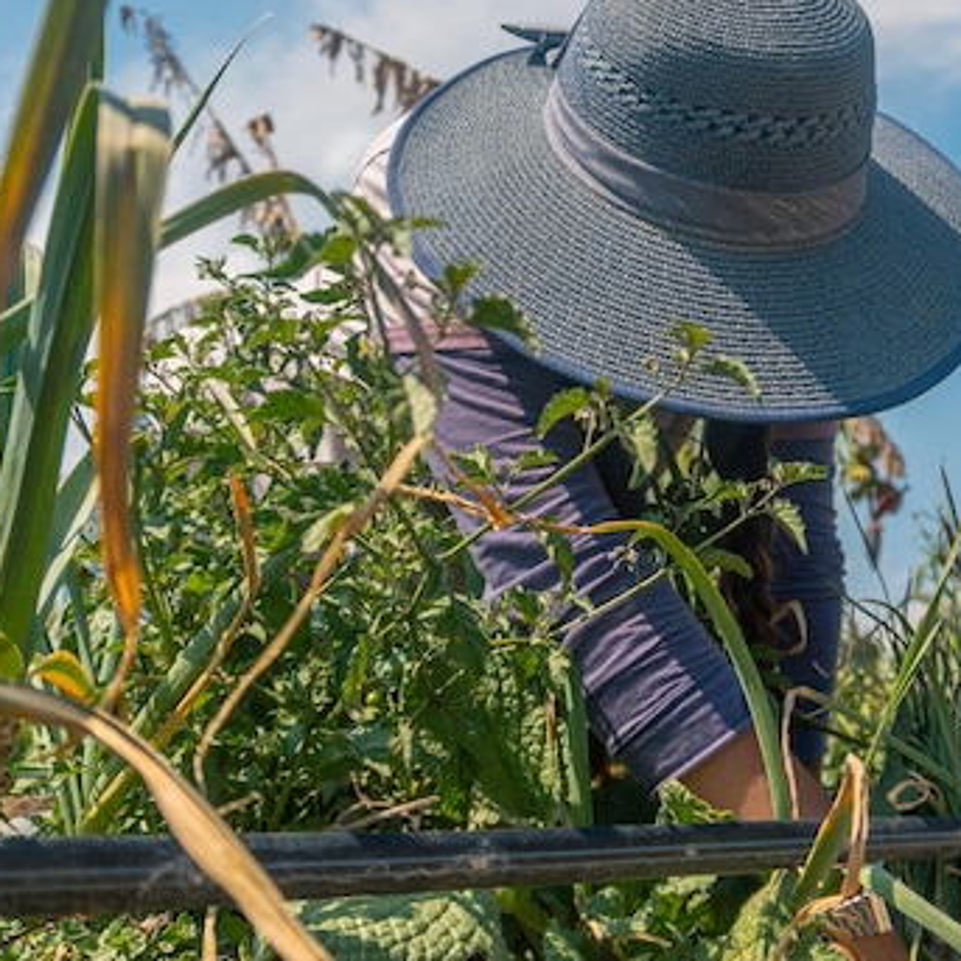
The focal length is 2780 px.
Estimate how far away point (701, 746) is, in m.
1.675
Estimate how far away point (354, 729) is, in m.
1.562
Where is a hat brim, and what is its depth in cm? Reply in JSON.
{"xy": [668, 281], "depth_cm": 178.1}
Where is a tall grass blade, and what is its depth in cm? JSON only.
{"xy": [40, 105], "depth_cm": 107.4}
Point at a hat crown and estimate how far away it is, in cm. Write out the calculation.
Pixel: (724, 65)
Edges: (575, 26), (872, 110)
Size in pixels = sqrt((872 - 575)^2 + (110 - 26)^2) = 309 px
Real size ≈ 20.0 cm
Distance = focal length * real size / size in pixels = 2780 * 20.0 / 309 = 179.9 cm
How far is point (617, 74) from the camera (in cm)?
180.0
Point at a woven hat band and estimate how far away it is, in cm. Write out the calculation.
Pixel: (699, 197)
Edges: (553, 149), (847, 225)
Size in pixels = sqrt((847 - 553)^2 + (225 - 149)^2) = 304 px
Real size ≈ 19.8 cm
Distance = focal length * real size / size in pixels = 2780 * 19.8 / 304 = 181.1 cm
